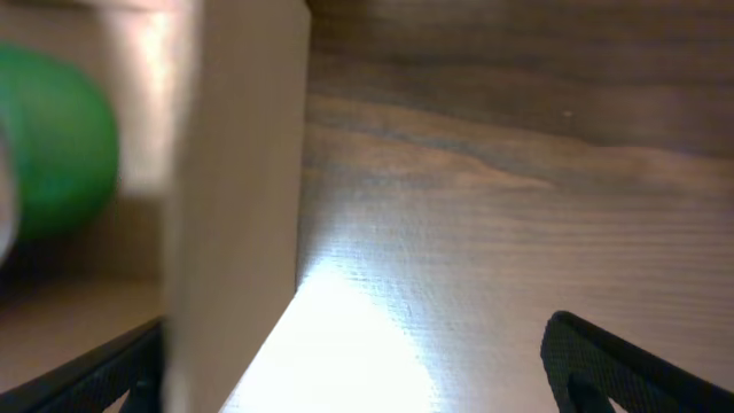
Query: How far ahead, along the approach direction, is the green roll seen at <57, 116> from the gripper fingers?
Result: ~74 mm
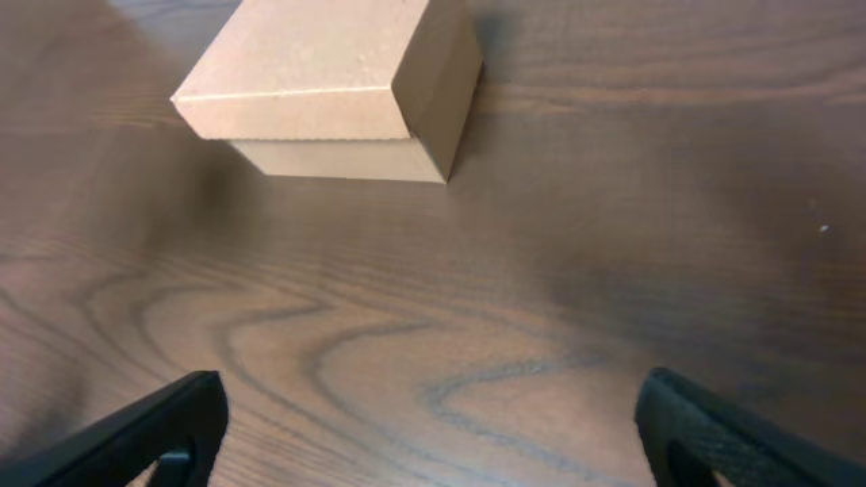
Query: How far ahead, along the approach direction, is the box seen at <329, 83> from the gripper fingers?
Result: ~221 mm
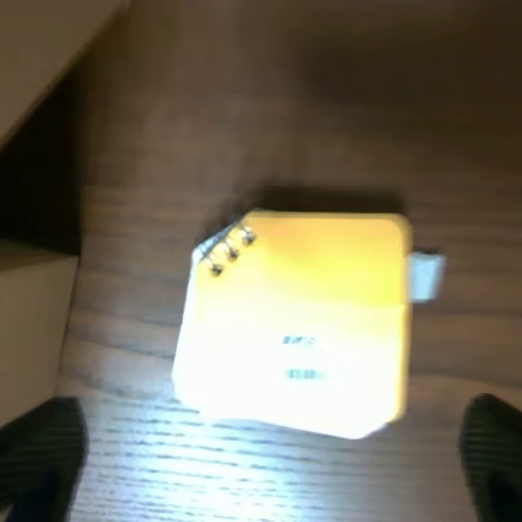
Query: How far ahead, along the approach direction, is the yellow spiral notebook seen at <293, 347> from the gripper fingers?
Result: ~75 mm
